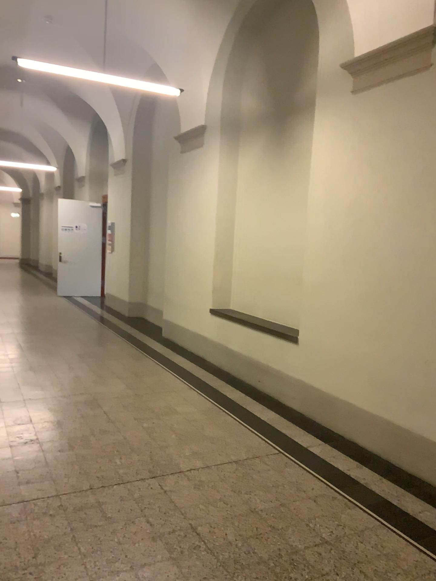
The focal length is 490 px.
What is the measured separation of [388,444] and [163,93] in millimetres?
3697

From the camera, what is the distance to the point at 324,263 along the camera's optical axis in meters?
4.30

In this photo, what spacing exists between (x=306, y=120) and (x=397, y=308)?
74.1 inches

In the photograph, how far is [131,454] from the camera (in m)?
3.45

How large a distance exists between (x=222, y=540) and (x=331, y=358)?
2.06 meters

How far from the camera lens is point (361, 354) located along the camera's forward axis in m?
3.88

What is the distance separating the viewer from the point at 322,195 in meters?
4.30

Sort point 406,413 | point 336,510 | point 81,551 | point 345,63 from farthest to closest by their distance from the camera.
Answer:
point 345,63 > point 406,413 > point 336,510 > point 81,551

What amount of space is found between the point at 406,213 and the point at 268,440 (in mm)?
2015

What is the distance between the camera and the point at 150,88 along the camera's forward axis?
463 centimetres

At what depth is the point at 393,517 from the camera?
9.22ft

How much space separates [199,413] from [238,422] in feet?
1.24

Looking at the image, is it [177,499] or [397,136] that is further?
[397,136]

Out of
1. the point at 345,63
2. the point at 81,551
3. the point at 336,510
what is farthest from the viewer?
the point at 345,63

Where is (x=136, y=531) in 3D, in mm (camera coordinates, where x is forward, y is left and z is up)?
(2564, 427, -1304)

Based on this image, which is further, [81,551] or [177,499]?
[177,499]

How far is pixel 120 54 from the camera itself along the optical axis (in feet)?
15.2

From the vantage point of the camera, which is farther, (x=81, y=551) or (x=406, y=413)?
(x=406, y=413)

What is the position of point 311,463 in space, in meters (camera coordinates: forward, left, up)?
(3.46, -0.67, -1.27)

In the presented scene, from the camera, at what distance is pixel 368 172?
3.81 m

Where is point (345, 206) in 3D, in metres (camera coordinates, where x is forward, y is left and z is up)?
(4.04, -1.07, 0.65)

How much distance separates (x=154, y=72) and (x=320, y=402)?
358 centimetres

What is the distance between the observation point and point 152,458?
340 cm
